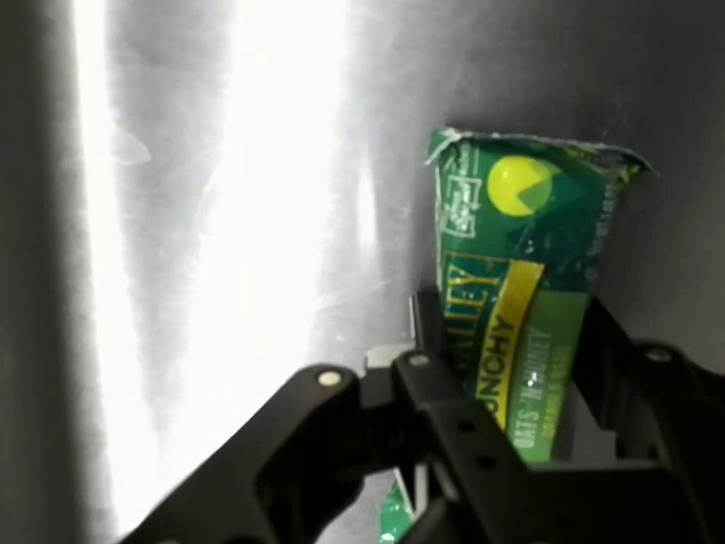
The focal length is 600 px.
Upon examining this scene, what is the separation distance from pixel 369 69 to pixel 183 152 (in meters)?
0.06

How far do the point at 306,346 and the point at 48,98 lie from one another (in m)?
0.10

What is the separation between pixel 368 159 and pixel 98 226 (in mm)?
82

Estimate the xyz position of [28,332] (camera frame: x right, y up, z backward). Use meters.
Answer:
(-0.101, -0.018, -0.189)

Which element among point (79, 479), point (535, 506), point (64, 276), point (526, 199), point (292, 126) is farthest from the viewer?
point (79, 479)

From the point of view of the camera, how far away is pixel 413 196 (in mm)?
163

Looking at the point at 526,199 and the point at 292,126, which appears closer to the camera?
the point at 526,199

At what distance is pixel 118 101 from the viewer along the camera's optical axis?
0.547 feet

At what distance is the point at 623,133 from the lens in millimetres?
149

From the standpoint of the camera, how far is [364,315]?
177 millimetres

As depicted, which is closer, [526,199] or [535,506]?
[535,506]

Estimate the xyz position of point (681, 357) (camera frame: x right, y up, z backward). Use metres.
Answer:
(0.064, -0.017, -0.118)

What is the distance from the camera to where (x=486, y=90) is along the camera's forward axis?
0.496 feet

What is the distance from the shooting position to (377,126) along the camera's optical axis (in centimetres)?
15.8

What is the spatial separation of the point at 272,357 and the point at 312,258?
35 mm

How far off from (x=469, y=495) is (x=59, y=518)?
0.605 feet

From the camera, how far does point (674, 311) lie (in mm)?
163

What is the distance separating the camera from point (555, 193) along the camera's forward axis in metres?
0.13

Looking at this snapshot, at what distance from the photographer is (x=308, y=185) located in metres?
0.17

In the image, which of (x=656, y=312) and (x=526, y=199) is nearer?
(x=526, y=199)

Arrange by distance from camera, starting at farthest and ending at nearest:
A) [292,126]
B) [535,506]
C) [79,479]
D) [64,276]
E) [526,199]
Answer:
[79,479], [64,276], [292,126], [526,199], [535,506]

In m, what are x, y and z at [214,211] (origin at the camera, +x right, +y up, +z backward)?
(-0.042, 0.017, -0.173)

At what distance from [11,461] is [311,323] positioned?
109mm
